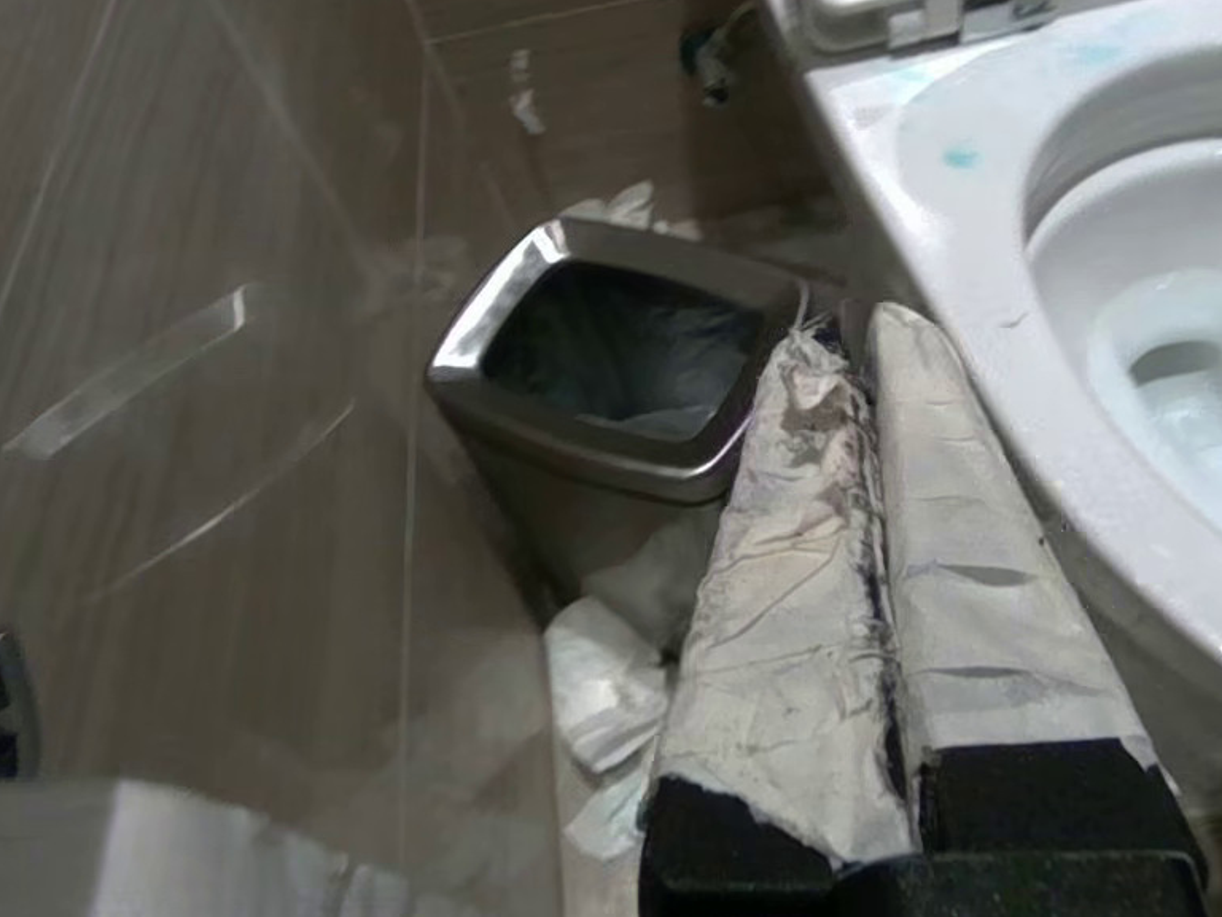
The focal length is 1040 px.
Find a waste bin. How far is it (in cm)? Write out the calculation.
Position in the image: (618, 330)
Edges: (535, 552), (657, 234)
Size in the image = √((657 - 535)² + (552 - 234)²) = 341 px
Actual size ≈ 25.4 cm
Distance = focal length · actual size / size in the image = 1040 · 25.4 / 341 = 77.5 cm
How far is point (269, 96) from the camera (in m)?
0.597
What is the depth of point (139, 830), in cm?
18.1
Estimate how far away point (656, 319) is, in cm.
76.2
